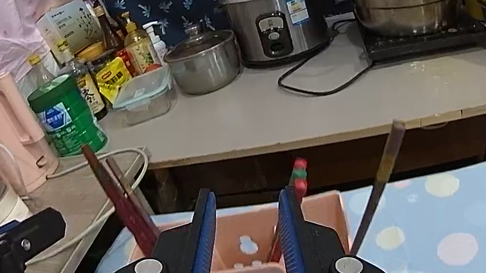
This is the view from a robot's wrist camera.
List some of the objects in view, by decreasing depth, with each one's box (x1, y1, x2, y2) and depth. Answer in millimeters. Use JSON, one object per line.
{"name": "small pot with lid", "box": [164, 25, 241, 95], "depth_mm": 831}
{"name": "clear plastic food container", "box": [113, 66, 174, 125], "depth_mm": 797}
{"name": "green plastic container", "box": [27, 74, 108, 156], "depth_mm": 694}
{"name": "wooden chopstick", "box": [349, 120, 406, 255], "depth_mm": 181}

